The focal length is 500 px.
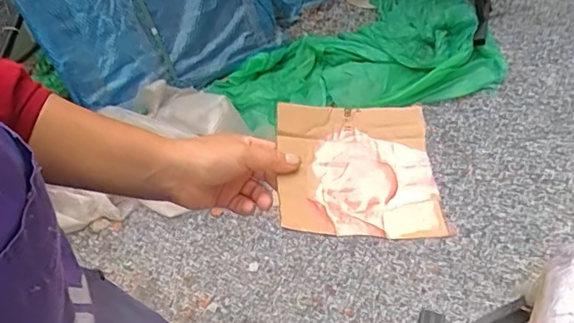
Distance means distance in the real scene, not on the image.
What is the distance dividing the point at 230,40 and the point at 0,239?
1.637 metres

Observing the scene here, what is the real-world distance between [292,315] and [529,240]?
2.387ft

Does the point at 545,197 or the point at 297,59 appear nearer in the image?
the point at 545,197

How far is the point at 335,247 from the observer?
1439 mm

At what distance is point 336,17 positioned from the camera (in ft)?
6.659

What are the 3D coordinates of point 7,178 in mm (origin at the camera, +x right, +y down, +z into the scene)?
(-116, 7, 208)

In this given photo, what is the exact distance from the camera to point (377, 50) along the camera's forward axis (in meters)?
1.778

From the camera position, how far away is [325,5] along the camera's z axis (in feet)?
6.793

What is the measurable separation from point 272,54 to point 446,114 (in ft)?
2.139

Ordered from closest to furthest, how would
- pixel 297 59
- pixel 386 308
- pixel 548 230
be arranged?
1. pixel 386 308
2. pixel 548 230
3. pixel 297 59

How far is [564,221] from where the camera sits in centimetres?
152.2

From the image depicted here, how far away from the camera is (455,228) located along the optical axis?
1.519 m

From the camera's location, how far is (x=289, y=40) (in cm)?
185.6

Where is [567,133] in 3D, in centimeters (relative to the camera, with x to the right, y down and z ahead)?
(95.8, -9.6, 171.8)

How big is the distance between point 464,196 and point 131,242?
1021mm

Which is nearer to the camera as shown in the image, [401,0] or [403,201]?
[403,201]

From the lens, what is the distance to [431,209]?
468 millimetres

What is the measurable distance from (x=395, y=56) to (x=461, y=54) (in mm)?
263

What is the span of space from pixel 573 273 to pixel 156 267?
107.5 cm

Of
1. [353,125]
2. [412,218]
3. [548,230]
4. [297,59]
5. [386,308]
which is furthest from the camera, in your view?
[297,59]

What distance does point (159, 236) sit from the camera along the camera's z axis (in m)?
1.498

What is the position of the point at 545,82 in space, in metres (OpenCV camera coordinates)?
(0.972, -0.299, 1.893)
